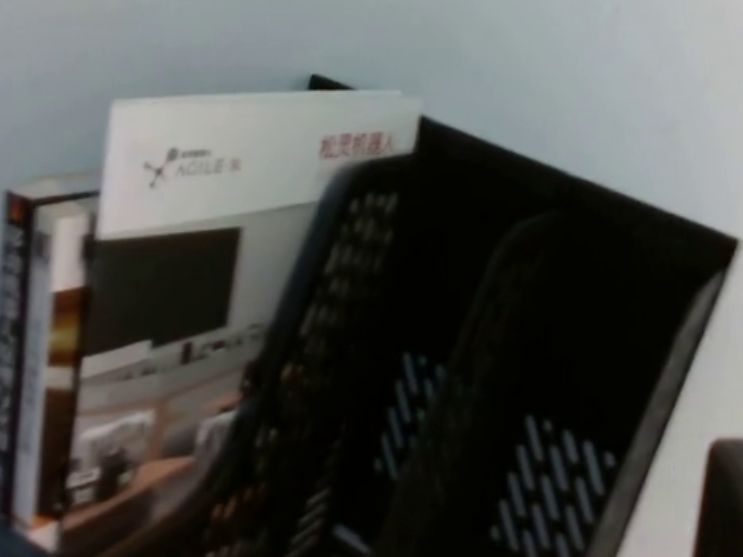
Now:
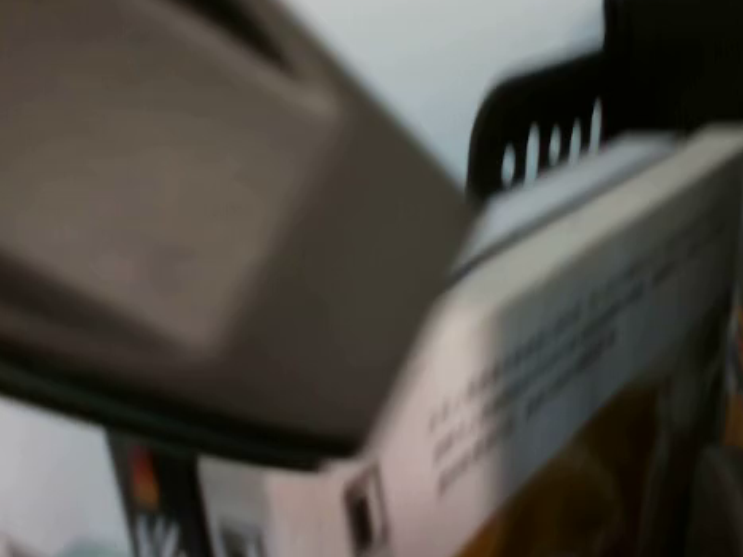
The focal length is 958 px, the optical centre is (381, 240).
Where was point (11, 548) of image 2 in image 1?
out of view
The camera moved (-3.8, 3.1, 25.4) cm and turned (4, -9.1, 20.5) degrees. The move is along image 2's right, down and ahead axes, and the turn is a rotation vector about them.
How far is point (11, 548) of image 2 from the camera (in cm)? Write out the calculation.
Same point in image 1: out of view, so can't triangulate
Depth ≈ 73.8 cm
